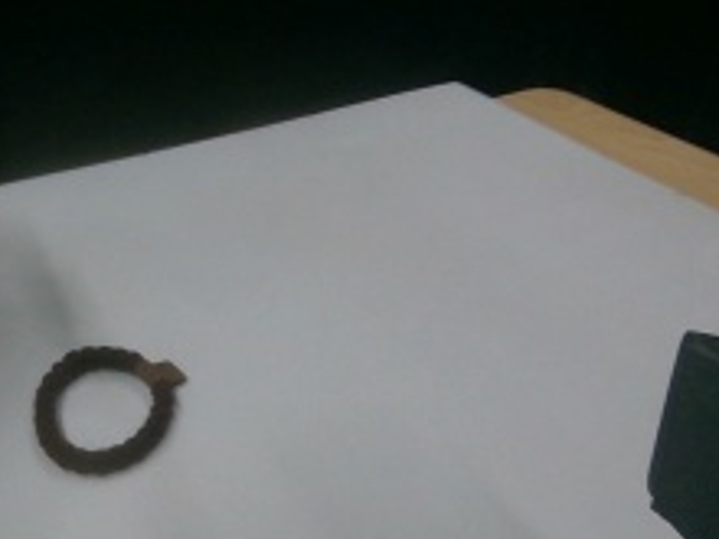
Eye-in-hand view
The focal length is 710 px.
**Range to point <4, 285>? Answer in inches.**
around 13.0 in

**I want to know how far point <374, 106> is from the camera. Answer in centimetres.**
around 53.3 cm

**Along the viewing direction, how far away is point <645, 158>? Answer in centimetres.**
around 51.1 cm

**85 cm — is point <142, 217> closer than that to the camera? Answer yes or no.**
yes

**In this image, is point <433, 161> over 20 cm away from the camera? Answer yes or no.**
yes

